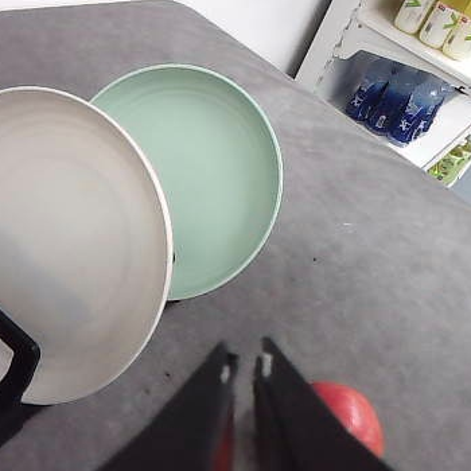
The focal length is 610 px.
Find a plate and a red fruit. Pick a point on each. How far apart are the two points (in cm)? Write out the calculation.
Plate: at (37, 193), depth ≈ 42.7 cm
Red fruit: at (349, 404), depth ≈ 44.5 cm
Difference in the image plane ≈ 26.9 cm
Depth difference = 44.5 − 42.7 = 1.8 cm
Total distance = √(difference in the image plane² + depth difference²) = √(26.9² + 1.8²) = 27.0 cm
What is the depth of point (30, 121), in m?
0.415
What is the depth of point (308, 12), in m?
1.655
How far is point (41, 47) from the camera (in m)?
0.802
